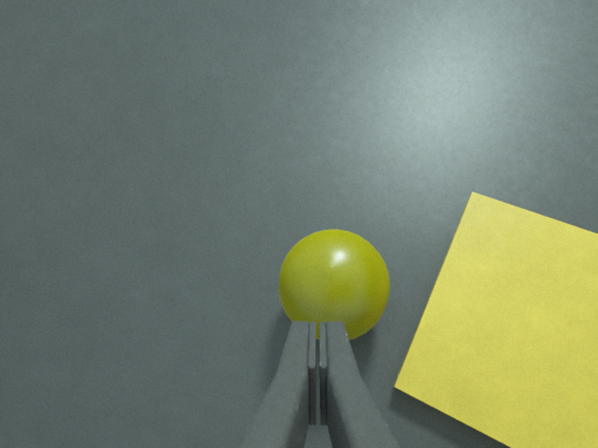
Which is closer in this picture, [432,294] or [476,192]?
[432,294]

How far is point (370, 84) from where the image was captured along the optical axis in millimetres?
248

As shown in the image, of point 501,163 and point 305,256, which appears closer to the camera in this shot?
point 305,256

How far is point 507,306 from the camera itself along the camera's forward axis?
6.99 inches

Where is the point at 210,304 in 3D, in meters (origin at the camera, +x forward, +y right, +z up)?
(0.210, -0.048, -0.044)

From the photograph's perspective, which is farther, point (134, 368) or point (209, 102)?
point (209, 102)

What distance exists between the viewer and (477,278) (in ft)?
0.604

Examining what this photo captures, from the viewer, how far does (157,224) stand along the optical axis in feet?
0.771

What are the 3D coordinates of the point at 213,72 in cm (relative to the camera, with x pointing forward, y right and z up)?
(27.5, -6.1, 10.7)

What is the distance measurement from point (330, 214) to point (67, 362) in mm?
164

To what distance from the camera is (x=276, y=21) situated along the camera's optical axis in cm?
28.4

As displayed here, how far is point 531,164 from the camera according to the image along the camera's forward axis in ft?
0.691

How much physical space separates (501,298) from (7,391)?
25.9 centimetres

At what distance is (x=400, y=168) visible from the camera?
223 millimetres

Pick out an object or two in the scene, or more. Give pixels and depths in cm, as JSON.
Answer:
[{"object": "ball", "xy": [335, 281], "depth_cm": 15.3}, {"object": "tile", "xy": [512, 329], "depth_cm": 17.3}]

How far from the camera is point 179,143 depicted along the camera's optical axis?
0.839 ft

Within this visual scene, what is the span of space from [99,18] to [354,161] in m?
0.251

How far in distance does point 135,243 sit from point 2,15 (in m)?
0.276
